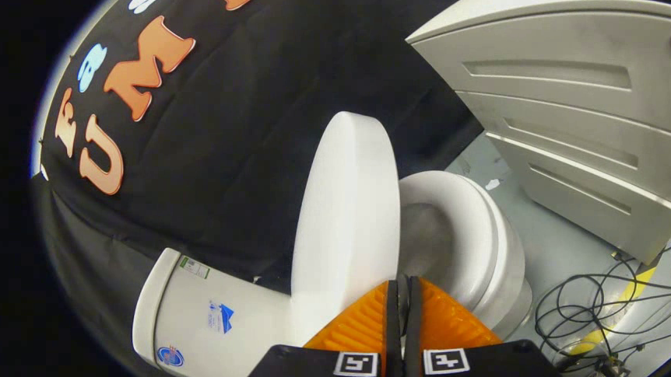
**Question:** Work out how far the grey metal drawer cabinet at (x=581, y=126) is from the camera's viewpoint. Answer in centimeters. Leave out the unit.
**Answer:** 17.7

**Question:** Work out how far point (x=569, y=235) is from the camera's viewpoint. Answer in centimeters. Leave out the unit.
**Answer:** 43.5

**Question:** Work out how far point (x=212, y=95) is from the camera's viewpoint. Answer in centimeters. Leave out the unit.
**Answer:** 81.7

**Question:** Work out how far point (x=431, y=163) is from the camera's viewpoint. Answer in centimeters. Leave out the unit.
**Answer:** 109.5

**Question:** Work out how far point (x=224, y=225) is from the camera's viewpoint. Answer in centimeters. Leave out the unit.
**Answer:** 109.4

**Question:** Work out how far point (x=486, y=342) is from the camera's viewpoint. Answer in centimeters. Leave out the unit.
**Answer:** 7.0

